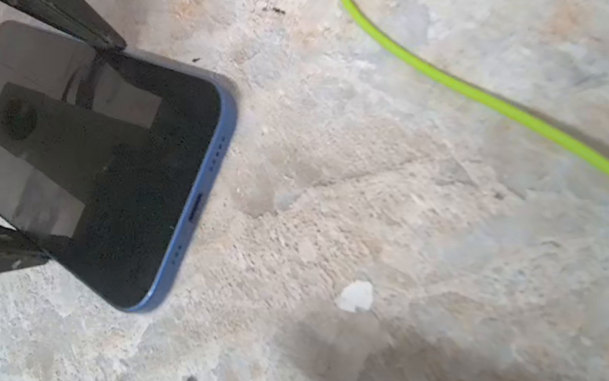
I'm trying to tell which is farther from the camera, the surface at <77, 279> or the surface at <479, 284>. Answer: the surface at <77, 279>
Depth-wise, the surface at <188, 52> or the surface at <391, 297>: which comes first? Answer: the surface at <391, 297>
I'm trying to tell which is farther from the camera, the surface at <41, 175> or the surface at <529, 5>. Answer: the surface at <41, 175>
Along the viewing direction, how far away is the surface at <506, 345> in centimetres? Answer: 11.7 cm
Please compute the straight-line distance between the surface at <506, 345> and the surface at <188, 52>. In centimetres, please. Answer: 12.2 cm
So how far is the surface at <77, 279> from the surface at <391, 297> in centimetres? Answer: 10.8 cm
